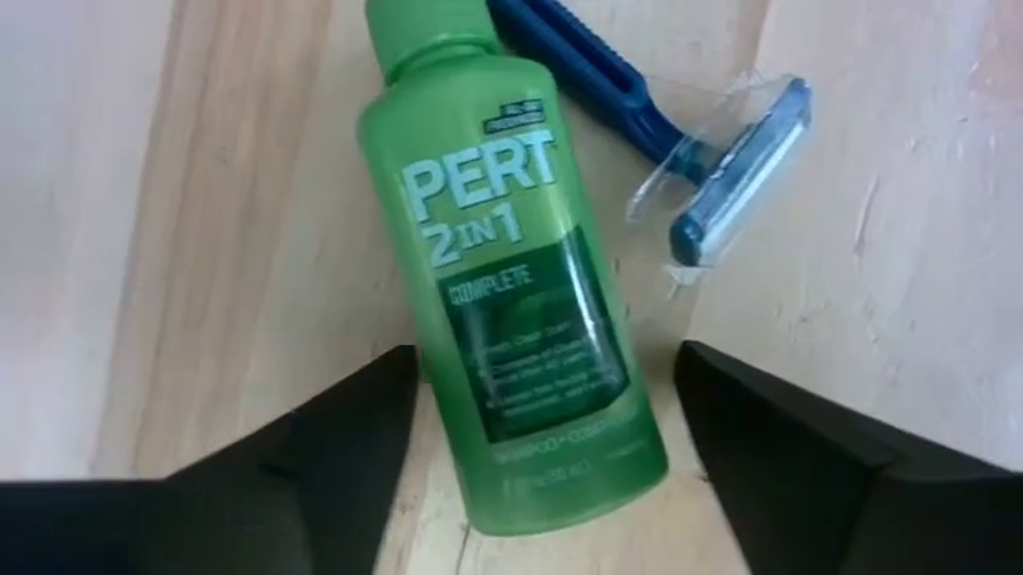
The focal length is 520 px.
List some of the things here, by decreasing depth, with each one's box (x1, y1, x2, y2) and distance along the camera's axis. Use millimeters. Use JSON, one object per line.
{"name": "blue disposable razor", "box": [488, 0, 812, 267], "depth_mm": 88}
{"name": "green shampoo bottle", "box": [358, 0, 668, 535], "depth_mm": 79}

